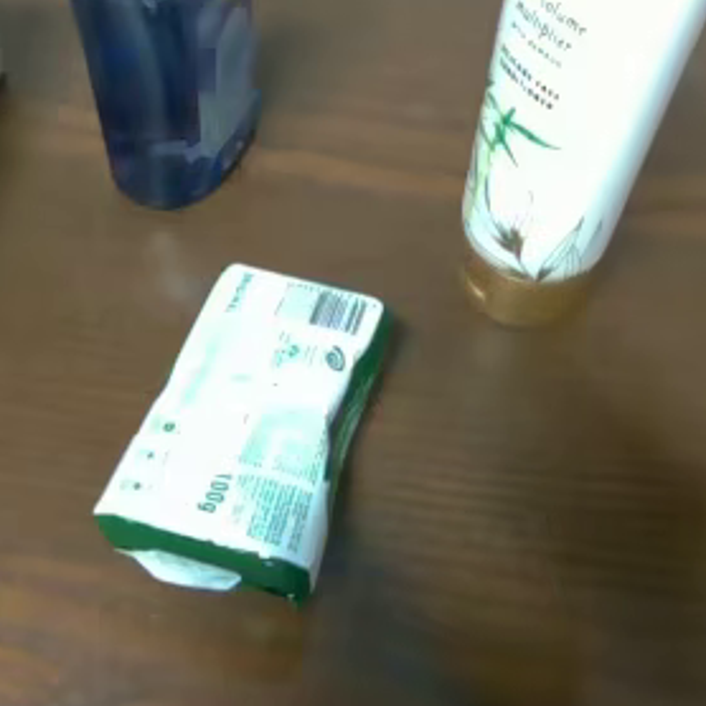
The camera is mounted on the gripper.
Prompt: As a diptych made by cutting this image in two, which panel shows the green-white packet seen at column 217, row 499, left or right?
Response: left

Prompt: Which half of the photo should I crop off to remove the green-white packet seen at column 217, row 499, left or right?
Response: left

